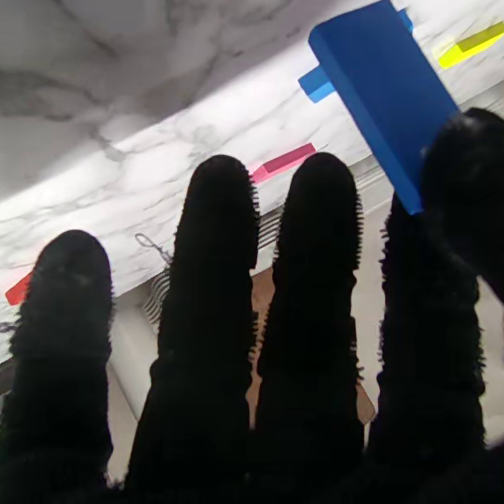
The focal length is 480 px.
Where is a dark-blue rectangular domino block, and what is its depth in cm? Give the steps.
Pixel: (384, 100)
Endpoints: (357, 126), (438, 76)
Size in the image = sqrt((438 - 357)**2 + (126 - 76)**2) = 95 px
True size ~ 1.9 cm
Distance from the camera = focal length * true size / size in the image = 480 * 1.9 / 95 = 9.6 cm
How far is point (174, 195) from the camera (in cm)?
23.6
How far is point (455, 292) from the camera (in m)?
0.103
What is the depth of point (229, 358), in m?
0.092
